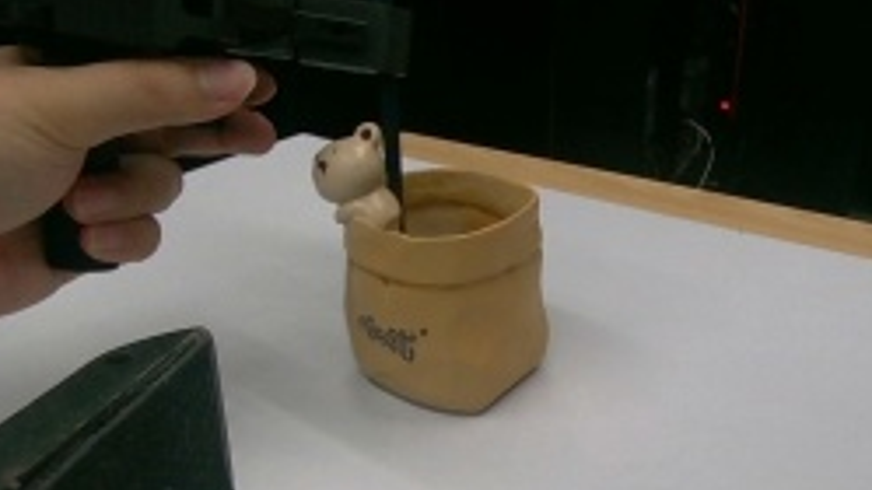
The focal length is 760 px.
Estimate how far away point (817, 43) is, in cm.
152.5
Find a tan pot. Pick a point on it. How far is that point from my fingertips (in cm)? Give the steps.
Where the fingertips would meet: pixel (594, 380), depth ≈ 11.2 cm
Tan pot: pixel (443, 288), depth ≈ 27.2 cm
Ahead = object depth − fingertip depth = 27.2 − 11.2 = 16.0 cm
Right of the fingertips ≈ -4.1 cm
Down from the fingertips ≈ -2.3 cm
Total distance = √(ahead² + right² + down²) = √(16.0² + (-4.1)² + (-2.3)²) = 16.7 cm
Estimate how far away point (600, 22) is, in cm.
144.3
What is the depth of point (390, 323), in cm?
28.8
